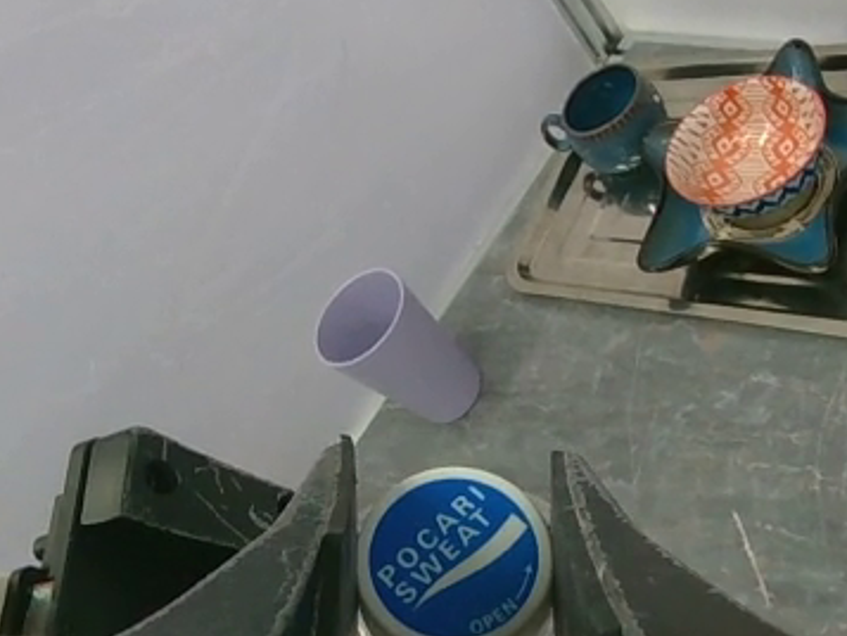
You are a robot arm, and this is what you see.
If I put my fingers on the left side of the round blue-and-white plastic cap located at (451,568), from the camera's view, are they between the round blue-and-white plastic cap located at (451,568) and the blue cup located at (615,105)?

no

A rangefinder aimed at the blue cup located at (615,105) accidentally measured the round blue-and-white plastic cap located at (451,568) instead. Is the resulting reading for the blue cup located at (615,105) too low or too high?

too low

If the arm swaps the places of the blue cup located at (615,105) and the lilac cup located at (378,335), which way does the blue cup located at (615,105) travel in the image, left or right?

left

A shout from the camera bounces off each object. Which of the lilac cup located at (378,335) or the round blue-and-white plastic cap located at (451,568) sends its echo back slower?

the lilac cup

